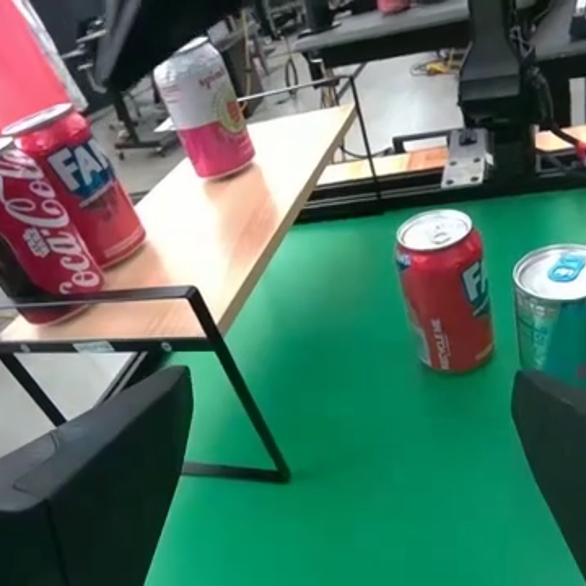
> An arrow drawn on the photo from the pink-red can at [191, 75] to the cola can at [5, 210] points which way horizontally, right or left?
Left
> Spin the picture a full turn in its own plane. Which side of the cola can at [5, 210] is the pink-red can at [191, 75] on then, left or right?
Right
